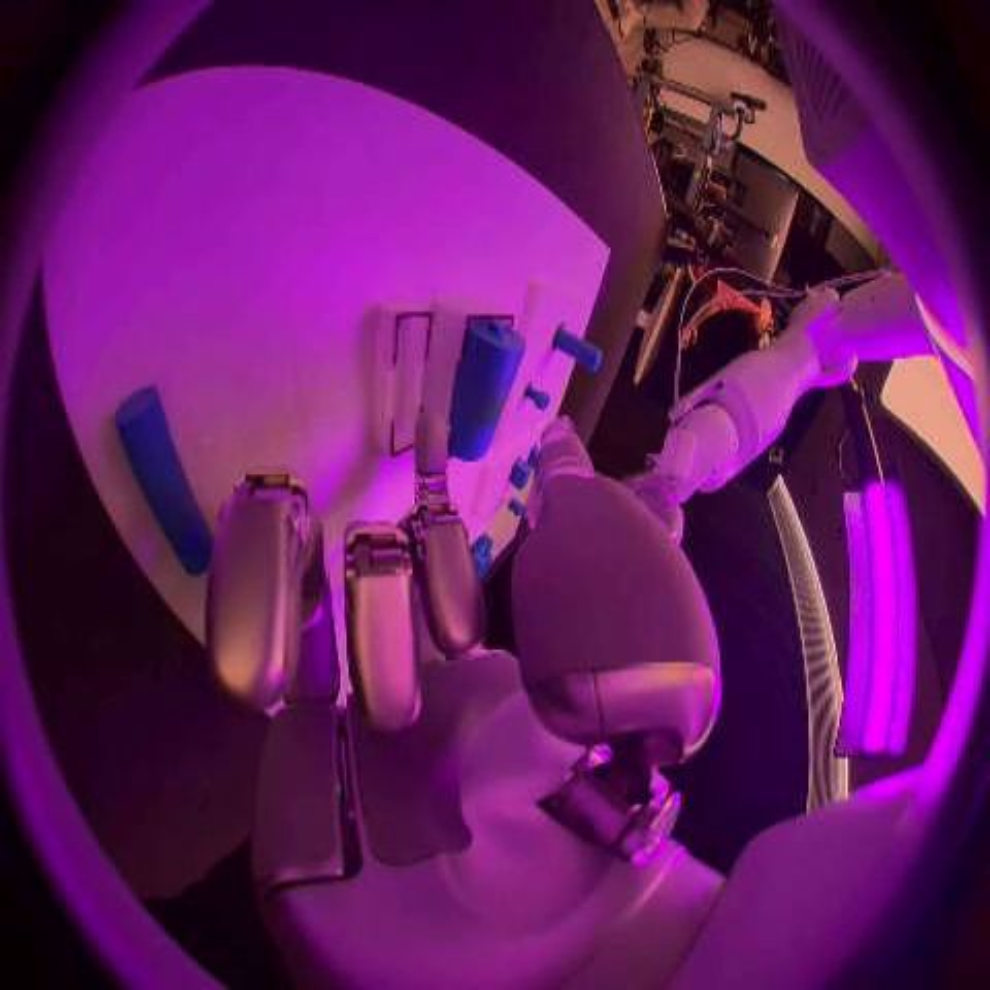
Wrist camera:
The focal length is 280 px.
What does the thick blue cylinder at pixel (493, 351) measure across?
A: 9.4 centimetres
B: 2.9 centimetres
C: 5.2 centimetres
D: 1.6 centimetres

B

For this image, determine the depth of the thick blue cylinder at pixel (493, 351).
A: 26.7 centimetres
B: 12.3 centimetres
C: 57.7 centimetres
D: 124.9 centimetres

B

